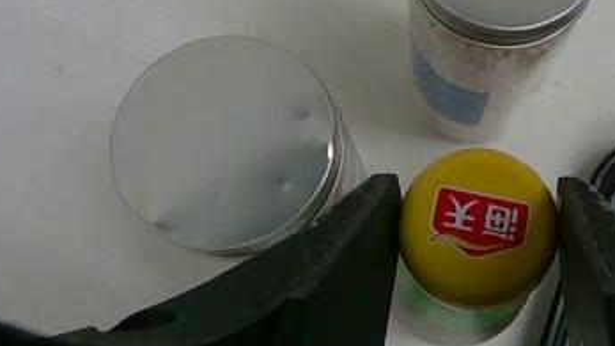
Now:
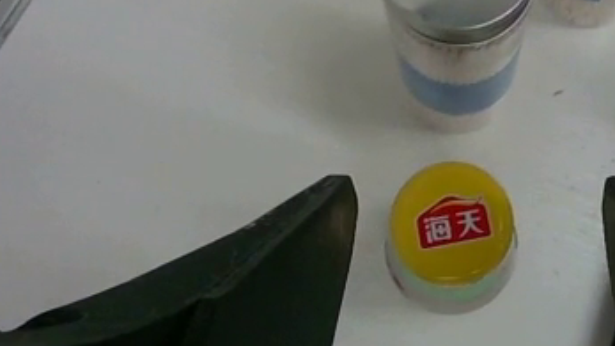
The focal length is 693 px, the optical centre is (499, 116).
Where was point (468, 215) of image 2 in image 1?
moved
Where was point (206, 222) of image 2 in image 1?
out of view
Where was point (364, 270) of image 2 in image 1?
out of view
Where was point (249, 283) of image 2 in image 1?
on the gripper
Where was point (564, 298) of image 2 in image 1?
out of view
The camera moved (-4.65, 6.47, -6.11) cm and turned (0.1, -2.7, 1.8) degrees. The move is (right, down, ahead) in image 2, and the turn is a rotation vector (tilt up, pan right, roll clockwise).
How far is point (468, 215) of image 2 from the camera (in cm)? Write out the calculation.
Same point in image 1: it moved, so can't triangulate
Estimated depth ≈ 18.9 cm
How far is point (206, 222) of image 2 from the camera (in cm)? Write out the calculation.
Same point in image 1: out of view, so can't triangulate
Estimated depth ≈ 36.3 cm
